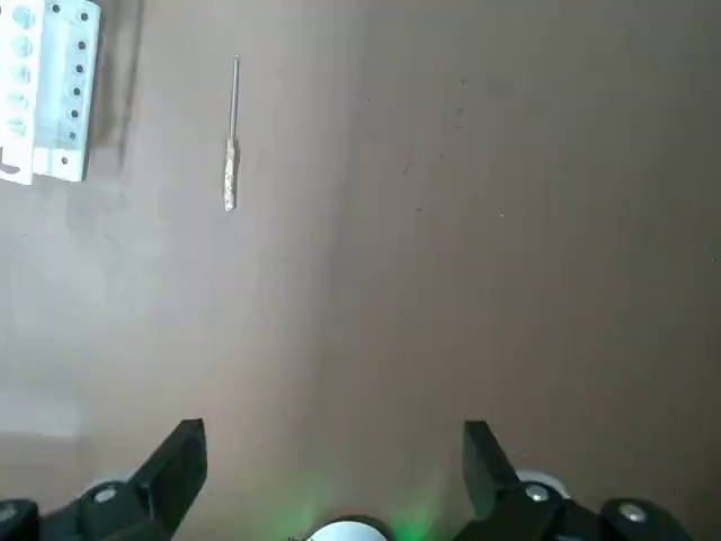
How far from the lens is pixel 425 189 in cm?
58.6

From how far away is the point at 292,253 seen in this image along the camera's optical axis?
60.5cm

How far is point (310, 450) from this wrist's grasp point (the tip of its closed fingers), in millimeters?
566

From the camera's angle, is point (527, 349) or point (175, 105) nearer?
point (175, 105)

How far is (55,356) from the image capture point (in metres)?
0.638

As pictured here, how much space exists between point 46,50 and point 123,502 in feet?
1.946

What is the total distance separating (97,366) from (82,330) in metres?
0.058

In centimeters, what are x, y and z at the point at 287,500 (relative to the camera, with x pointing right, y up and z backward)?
(-11.8, -36.5, -69.2)

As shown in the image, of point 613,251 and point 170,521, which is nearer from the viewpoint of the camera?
point 170,521

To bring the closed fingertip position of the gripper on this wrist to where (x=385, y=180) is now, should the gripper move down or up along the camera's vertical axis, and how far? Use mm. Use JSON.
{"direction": "up", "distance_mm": 177}

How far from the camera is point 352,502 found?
2.272ft

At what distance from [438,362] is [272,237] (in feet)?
0.985

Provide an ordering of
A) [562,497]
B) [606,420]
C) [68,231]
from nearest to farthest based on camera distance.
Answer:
[562,497] → [68,231] → [606,420]

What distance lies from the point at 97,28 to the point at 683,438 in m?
1.002

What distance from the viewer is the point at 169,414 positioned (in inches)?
25.95

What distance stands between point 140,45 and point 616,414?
84.5 cm

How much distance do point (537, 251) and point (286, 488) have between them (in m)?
0.526

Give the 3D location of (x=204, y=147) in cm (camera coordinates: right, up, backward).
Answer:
(-20.8, 16.5, -57.3)

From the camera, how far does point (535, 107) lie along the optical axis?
1.847 ft

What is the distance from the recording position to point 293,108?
56.3cm

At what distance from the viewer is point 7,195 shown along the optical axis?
585 millimetres

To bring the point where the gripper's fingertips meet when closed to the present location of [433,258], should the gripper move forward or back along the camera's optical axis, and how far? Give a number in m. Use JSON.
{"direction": "forward", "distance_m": 0.451}

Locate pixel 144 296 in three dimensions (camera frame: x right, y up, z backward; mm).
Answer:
(-310, -35, -619)

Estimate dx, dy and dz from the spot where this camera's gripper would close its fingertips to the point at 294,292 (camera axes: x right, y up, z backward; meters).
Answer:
(-0.087, 0.026, -0.462)

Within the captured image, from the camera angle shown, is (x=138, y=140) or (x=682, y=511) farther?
(x=682, y=511)

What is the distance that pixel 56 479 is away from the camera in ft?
2.242

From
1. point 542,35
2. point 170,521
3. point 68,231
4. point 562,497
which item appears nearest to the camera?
point 562,497
